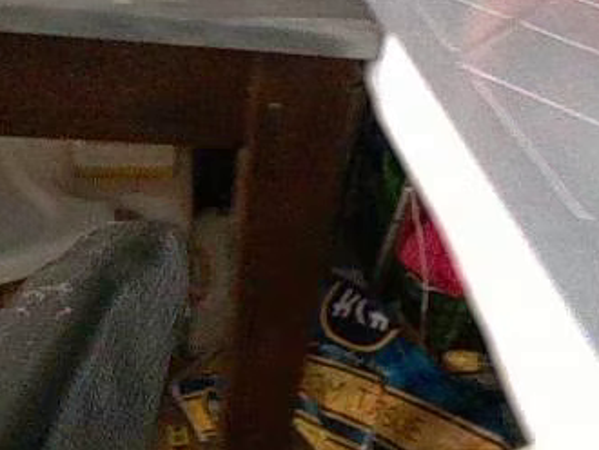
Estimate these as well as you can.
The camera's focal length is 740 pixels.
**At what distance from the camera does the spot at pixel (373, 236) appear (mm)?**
about 1024 mm

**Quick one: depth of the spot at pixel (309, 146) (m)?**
about 0.443 m

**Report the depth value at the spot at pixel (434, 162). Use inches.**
about 12.7 in

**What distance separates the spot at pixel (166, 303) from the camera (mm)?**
about 95 mm

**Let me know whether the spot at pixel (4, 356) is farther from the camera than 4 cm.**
yes

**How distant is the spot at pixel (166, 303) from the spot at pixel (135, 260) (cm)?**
about 1.1 cm

